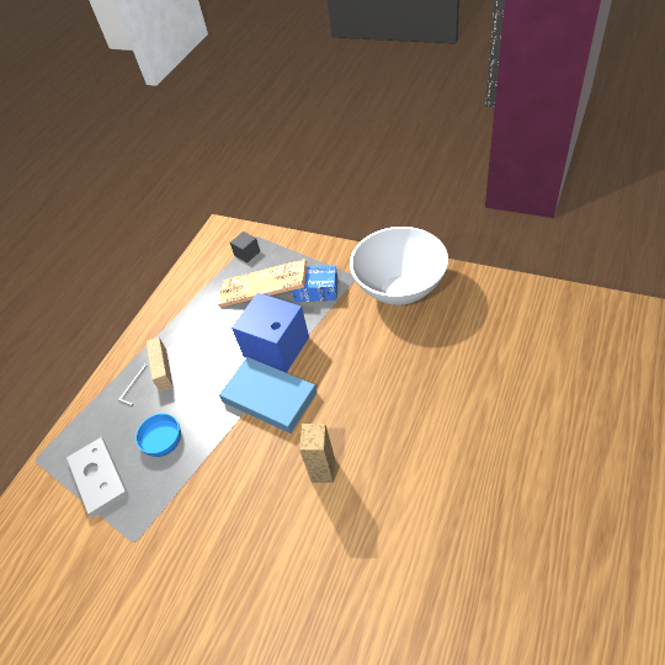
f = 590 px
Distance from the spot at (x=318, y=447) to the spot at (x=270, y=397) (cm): 14.9
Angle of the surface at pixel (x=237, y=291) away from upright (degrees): 75
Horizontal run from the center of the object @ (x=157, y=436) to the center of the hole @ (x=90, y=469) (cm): 9.5
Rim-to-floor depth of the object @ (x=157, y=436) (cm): 1.4
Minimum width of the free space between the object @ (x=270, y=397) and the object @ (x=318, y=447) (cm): 4.5
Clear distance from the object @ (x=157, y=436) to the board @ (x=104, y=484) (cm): 3.8
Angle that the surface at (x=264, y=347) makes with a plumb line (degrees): 0
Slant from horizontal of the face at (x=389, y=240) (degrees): 66
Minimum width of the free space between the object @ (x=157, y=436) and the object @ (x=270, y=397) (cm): 6.4
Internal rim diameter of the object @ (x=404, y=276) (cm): 12.8
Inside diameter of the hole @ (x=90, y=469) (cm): 1.9
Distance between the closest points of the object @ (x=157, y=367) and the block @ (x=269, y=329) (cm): 10.7
